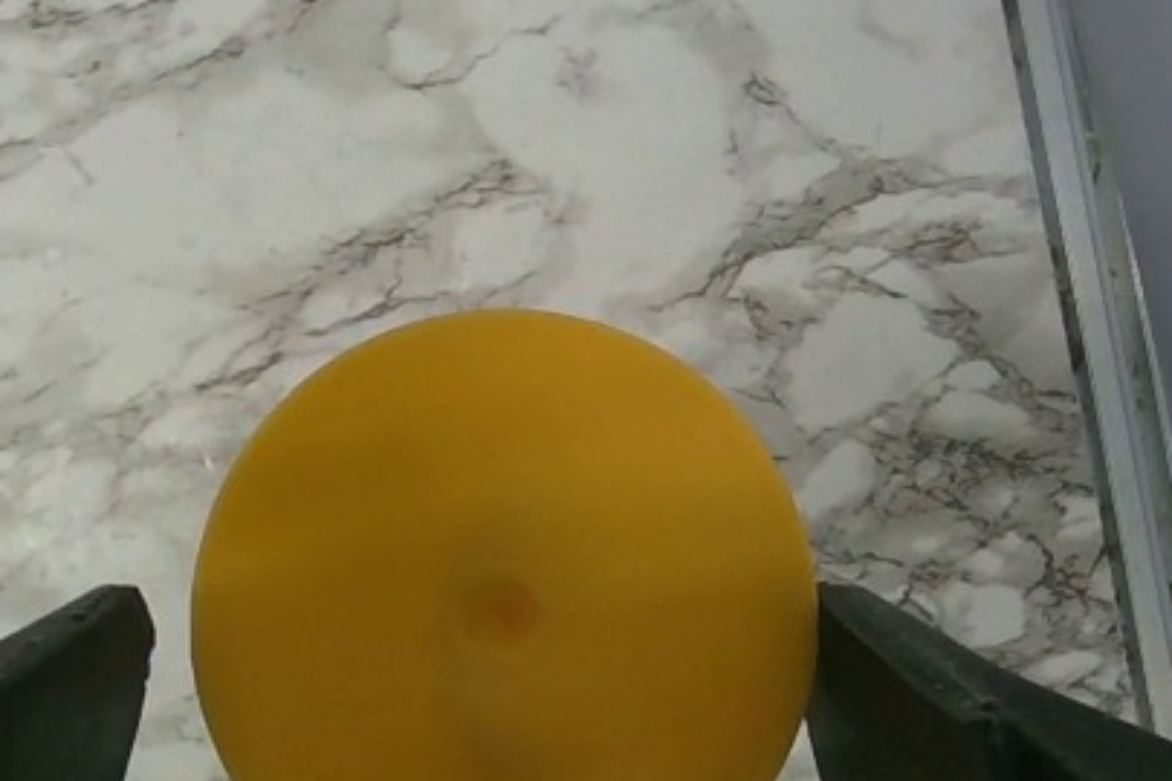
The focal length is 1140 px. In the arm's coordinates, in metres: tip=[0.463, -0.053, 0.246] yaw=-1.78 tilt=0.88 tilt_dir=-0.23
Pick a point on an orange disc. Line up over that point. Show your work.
Orange disc: pixel (502, 611)
Where the gripper would land: (471, 605)
Offset right in the image ≈ 0.004 m
Offset up in the image ≈ 0.002 m
Image right, in the arm's axes = (cos(yaw), sin(yaw)) = (cos(-1.78), sin(-1.78)) = (-0.208, -0.978)
Image up, in the arm's axes = (-sin(yaw), cos(yaw)) = (0.978, -0.208)
Move = offset right × image right + offset up × image up = 0.004 × (-0.208, -0.978) + 0.002 × (0.978, -0.208) = (0.001, -0.004) m
New position = tip + move = (0.463, -0.053) + (0.001, -0.004) = (0.464, -0.057) m
Distance to move = √(0.001² + (-0.004)²) = 0.004 m
Already lined up (within 0.02 m)? 0.004 < 0.02, so yes
